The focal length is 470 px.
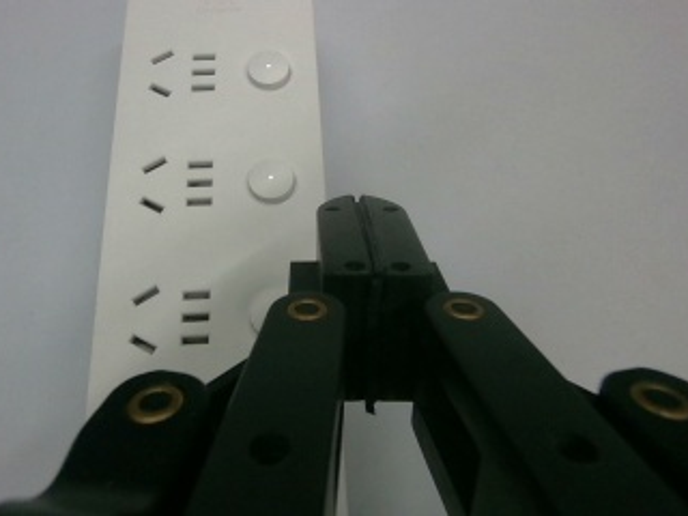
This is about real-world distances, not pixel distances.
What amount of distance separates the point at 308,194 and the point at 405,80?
0.282ft

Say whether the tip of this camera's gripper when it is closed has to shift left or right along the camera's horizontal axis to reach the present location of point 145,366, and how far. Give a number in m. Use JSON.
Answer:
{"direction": "left", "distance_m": 0.061}

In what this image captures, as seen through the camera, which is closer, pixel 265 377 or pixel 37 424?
pixel 265 377

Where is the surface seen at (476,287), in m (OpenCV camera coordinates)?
(0.048, 0.011, 0.173)

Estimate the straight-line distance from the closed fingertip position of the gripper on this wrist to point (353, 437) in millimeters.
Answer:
70

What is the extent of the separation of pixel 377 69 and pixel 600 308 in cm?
13.1

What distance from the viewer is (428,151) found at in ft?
0.63

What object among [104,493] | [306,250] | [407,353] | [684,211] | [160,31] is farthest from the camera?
[684,211]

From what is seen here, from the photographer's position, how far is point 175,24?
0.17 meters

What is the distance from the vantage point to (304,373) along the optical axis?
0.06 meters

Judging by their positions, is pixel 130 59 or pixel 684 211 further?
pixel 684 211

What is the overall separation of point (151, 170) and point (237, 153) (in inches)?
1.11

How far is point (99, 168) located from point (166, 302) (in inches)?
3.05

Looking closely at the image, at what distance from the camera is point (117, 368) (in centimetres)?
12.7

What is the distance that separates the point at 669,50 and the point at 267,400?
0.25 m

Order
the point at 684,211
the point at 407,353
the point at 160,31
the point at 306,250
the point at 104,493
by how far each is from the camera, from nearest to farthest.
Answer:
the point at 104,493 < the point at 407,353 < the point at 306,250 < the point at 160,31 < the point at 684,211

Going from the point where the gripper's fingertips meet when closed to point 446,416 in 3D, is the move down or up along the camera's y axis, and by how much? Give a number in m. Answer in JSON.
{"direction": "down", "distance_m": 0.020}

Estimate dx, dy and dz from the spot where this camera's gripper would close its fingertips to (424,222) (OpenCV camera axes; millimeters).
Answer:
(25, -16, 68)

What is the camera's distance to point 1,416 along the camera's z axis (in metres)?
0.14

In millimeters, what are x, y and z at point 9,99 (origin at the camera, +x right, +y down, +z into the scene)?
(-137, -65, 185)

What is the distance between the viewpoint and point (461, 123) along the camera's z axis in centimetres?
19.6

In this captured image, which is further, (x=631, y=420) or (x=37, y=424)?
(x=37, y=424)

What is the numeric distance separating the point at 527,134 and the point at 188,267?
0.480 ft

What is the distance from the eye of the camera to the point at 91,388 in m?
0.12

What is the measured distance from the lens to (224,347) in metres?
0.13

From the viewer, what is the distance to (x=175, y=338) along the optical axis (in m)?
0.13

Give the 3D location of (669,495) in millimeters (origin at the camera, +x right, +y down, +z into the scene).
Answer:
(34, 25, 50)
